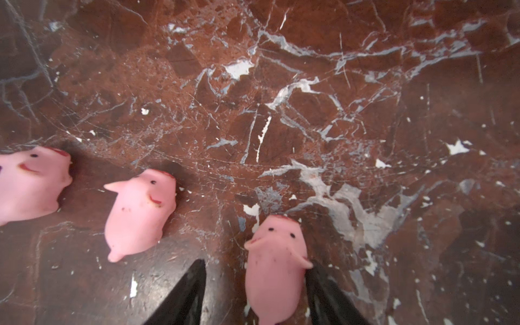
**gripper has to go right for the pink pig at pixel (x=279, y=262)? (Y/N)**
Y

